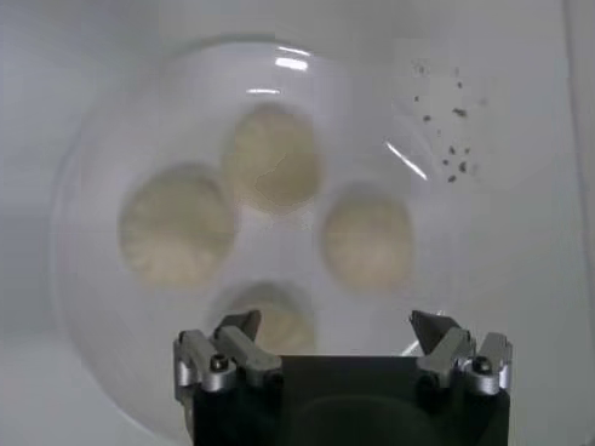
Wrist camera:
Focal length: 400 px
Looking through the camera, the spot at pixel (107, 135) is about 29.4 cm away.
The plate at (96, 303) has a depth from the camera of 28.9 cm.
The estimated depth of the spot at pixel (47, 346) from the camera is 28.9 cm.
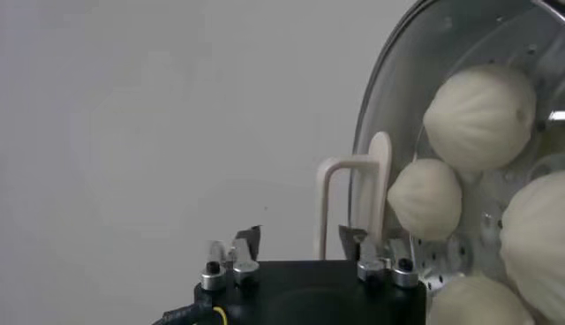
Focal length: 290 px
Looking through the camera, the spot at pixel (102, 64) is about 47.4 cm away.
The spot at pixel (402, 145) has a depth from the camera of 30.2 cm.
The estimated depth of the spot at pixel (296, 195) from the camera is 51.2 cm.
